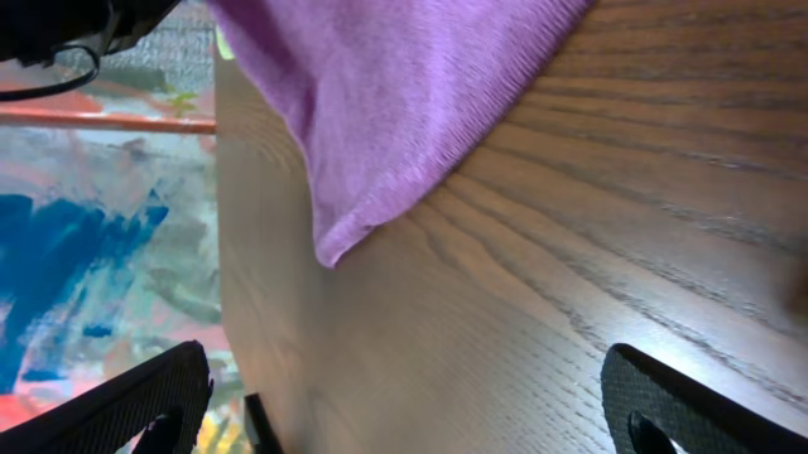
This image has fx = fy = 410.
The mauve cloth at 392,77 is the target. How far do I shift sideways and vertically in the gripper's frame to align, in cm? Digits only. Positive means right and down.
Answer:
(-0.6, -5.1)
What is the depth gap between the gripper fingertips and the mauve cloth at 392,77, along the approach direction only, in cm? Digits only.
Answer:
16.9
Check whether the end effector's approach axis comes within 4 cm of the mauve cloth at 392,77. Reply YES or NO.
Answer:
NO
